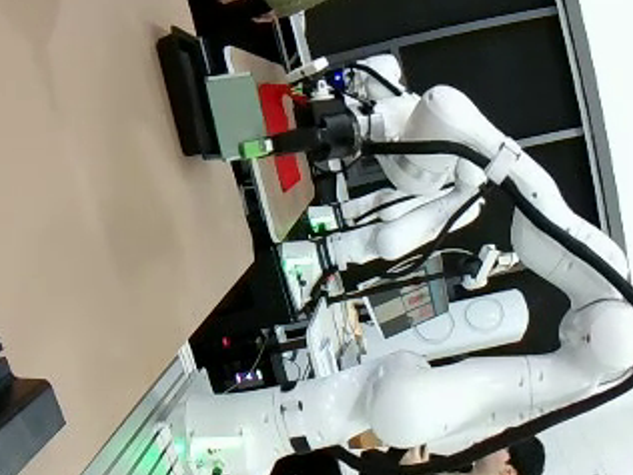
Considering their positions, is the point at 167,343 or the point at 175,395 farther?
the point at 175,395

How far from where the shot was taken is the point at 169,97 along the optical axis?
0.952 meters

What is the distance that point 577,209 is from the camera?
5017mm

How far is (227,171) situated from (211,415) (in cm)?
39.3

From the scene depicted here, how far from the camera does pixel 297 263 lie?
87.33 inches

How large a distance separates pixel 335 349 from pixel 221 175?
5.011ft

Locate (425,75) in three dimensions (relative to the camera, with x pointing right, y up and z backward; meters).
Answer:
(0.739, 1.127, -4.895)

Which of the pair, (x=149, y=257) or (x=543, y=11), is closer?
(x=149, y=257)

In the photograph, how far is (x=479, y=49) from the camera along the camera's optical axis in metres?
4.826

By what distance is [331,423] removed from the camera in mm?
1066

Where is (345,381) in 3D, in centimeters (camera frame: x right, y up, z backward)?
(4.3, -21.9, -108.9)

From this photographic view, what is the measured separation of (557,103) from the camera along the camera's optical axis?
15.948 ft

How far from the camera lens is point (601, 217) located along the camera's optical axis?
16.285 ft

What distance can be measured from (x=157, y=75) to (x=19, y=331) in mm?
530

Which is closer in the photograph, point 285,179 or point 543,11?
point 285,179

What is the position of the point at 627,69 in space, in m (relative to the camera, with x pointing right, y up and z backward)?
(2.065, 1.166, -4.488)

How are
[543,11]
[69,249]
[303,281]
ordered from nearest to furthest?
[69,249] → [303,281] → [543,11]

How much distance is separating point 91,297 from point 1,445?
262mm

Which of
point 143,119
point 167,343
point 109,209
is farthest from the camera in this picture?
point 143,119

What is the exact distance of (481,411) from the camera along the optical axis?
101.4 cm

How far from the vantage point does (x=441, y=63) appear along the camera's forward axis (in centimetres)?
486.5

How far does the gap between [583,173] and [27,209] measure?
16.229ft

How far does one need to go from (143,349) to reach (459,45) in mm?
4549
